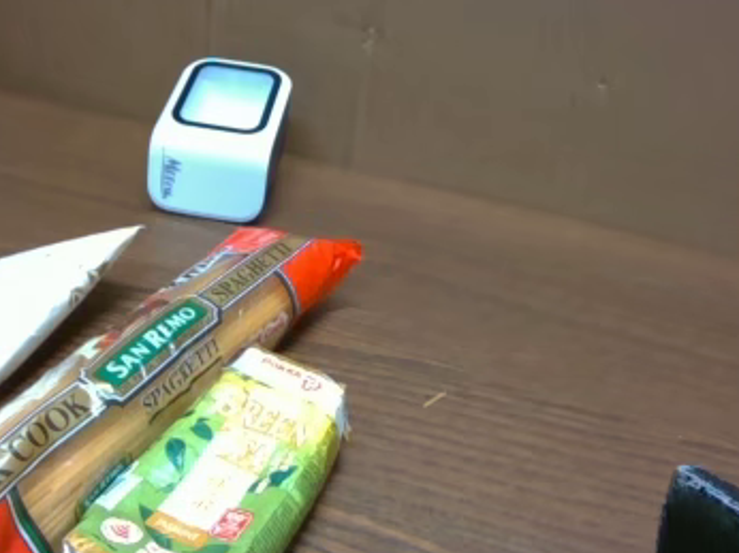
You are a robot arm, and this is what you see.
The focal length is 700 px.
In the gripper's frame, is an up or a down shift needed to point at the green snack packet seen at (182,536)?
down
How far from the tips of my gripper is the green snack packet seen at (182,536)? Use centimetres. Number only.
17.4
